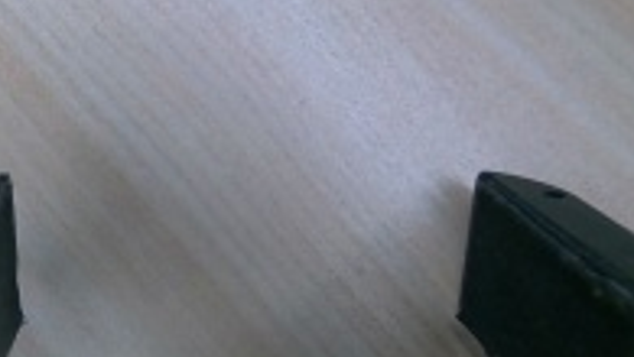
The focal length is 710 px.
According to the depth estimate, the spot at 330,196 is 11 cm from the camera.
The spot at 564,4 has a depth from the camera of 12 cm.
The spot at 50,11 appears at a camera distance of 11 cm.
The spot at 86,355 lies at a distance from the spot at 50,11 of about 6 cm.
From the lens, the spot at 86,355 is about 11 cm away.
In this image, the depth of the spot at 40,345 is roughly 11 cm.
